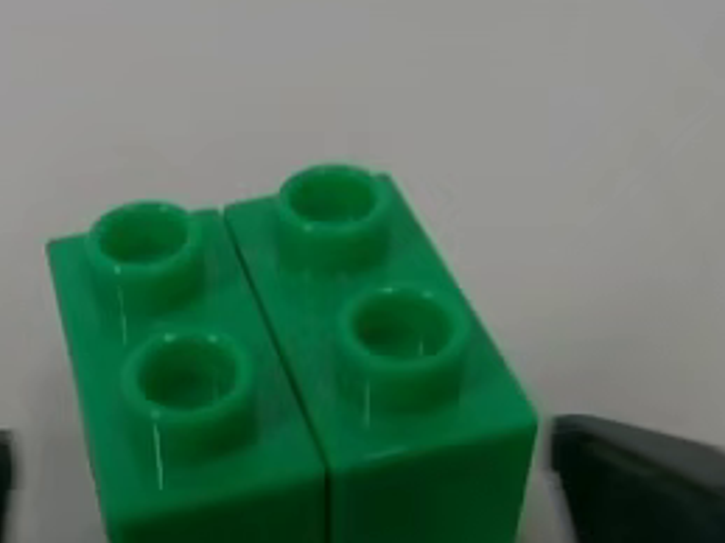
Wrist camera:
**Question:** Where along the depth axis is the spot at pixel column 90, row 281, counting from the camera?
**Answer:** Approx. 0.102 meters

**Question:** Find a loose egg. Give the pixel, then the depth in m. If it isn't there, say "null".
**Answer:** null

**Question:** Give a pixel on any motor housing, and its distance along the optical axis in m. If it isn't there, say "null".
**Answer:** null

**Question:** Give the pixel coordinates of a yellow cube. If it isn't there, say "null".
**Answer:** null

